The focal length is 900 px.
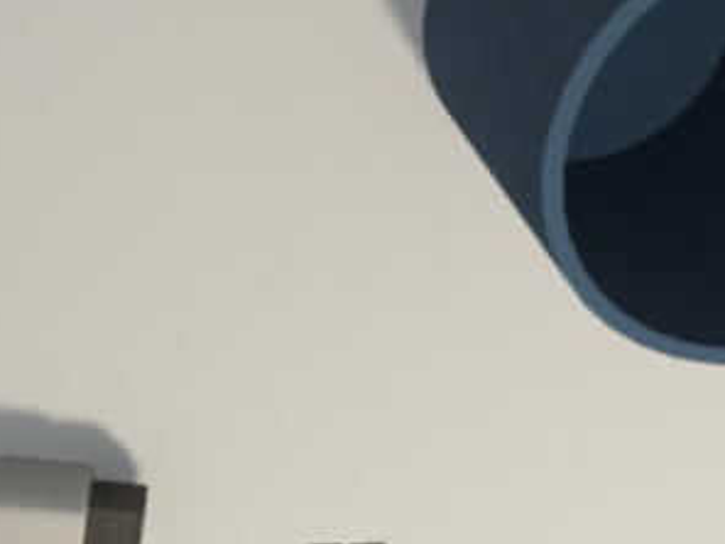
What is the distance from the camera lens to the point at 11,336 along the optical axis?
225 millimetres

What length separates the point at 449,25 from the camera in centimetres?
18.0

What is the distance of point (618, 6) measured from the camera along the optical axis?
12.2cm

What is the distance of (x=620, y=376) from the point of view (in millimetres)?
258

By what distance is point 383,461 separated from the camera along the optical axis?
0.858 feet
